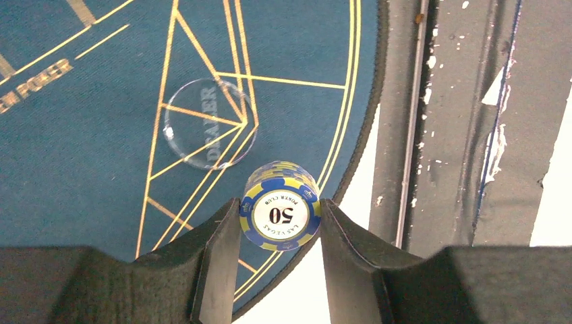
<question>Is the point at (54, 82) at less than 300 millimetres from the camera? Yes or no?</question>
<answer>Yes</answer>
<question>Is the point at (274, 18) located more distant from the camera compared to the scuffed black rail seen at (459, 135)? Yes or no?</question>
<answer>No</answer>
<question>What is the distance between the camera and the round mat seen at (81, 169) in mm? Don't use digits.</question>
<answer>Two hundred nine millimetres</answer>
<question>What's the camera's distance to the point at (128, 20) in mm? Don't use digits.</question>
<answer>One hundred eighty-five millimetres</answer>
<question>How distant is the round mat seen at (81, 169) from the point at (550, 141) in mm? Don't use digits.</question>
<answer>Three hundred seventy-five millimetres</answer>
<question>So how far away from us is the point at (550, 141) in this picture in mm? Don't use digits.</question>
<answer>Two hundred forty-two millimetres</answer>
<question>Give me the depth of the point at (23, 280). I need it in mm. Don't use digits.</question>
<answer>Thirty-one millimetres</answer>
